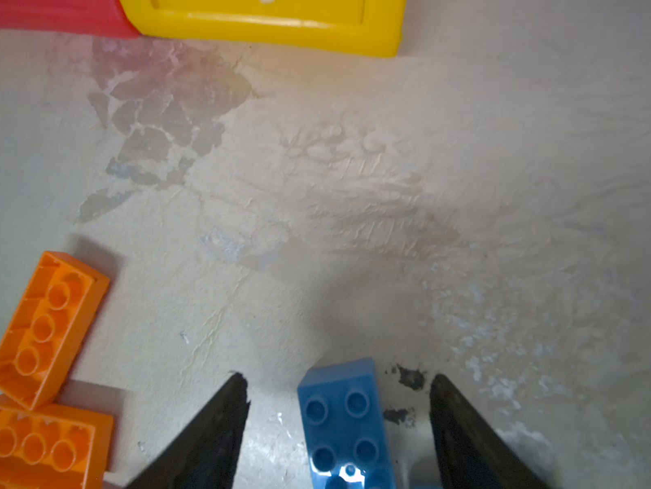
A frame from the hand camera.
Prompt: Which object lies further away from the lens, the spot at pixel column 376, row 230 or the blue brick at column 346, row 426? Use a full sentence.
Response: Comparing the blue brick at column 346, row 426 and the spot at pixel column 376, row 230, the more distant object is the spot at pixel column 376, row 230.

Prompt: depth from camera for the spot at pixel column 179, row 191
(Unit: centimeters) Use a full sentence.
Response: Along the camera's viewing axis, the spot at pixel column 179, row 191 is 15.0 cm out.

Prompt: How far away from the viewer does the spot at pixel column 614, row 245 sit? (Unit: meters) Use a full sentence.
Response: The estimated depth of the spot at pixel column 614, row 245 from the camera is 0.115 m.

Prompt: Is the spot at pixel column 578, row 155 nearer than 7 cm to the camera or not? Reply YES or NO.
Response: NO

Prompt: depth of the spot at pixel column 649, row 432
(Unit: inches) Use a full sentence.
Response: In this image, the depth of the spot at pixel column 649, row 432 is roughly 4.2 in.

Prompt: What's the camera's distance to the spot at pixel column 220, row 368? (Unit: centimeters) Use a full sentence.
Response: The spot at pixel column 220, row 368 is at a depth of 13.8 cm.

